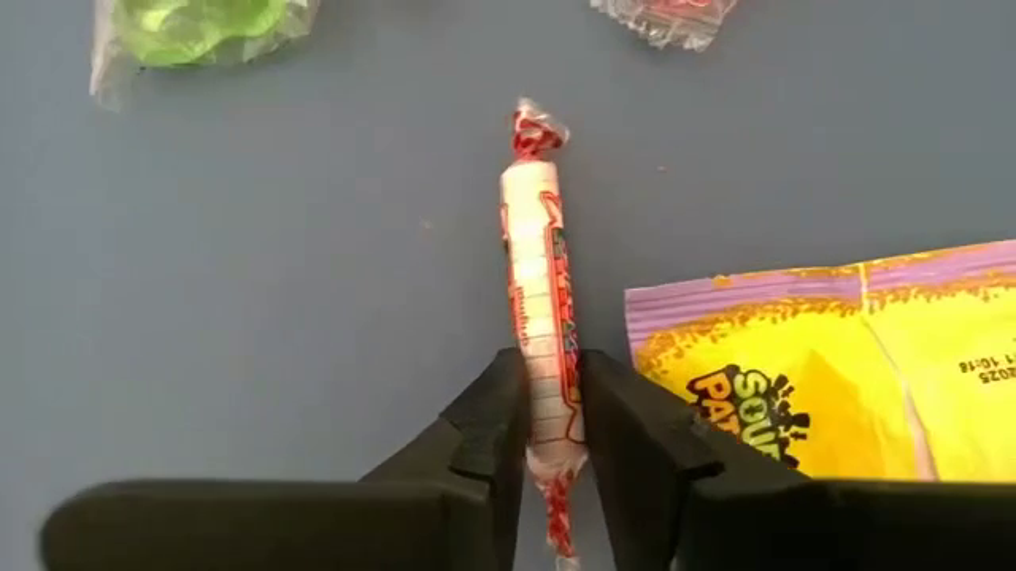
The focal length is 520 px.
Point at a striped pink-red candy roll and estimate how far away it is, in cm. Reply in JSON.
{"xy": [531, 195], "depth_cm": 10.8}
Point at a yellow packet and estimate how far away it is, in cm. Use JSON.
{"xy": [799, 351], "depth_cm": 9.6}
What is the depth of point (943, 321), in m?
0.093
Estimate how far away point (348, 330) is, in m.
0.118
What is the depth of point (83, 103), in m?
0.141
